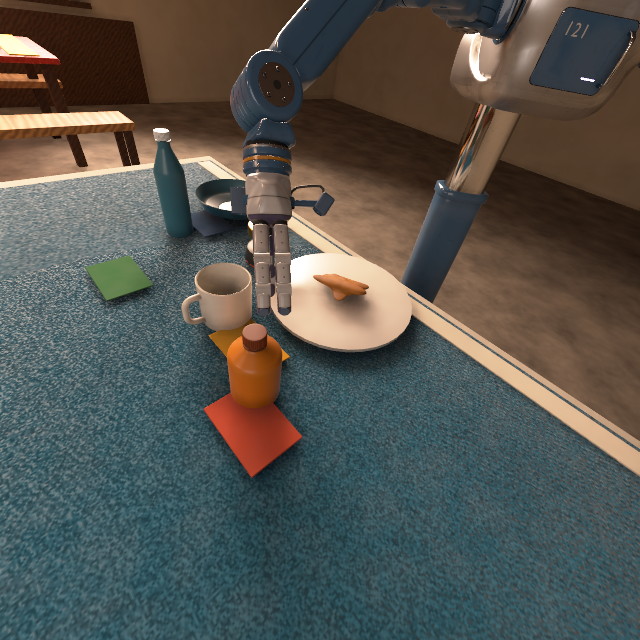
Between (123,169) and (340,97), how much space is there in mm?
6733

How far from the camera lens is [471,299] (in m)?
2.142

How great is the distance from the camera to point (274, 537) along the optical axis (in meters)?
0.388

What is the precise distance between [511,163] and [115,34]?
5530mm

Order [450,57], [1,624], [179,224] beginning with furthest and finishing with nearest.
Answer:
[450,57] > [179,224] > [1,624]

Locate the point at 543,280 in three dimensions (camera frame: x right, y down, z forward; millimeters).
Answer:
(1722, -304, 2446)

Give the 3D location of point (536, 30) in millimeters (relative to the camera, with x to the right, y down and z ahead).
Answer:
(428, -572, 628)

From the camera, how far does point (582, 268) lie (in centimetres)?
267.1

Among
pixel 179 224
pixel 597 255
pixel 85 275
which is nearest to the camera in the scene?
pixel 85 275

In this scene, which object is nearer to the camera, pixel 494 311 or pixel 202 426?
pixel 202 426

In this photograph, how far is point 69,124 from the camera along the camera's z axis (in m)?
2.063

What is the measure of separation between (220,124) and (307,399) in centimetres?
477.9

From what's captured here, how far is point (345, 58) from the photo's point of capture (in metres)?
5.994

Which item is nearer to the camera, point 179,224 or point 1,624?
point 1,624

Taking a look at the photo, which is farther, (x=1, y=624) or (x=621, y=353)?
(x=621, y=353)

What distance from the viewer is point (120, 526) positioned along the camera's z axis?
0.376m

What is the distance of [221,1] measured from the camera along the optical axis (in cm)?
439.1

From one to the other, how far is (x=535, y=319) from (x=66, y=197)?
2.453 meters

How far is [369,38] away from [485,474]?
23.684 feet

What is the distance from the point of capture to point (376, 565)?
0.381 metres

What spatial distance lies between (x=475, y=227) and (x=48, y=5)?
506.7 centimetres

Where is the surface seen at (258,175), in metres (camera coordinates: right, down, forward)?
(-0.071, -0.168, 0.368)

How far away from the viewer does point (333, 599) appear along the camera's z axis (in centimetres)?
35.4
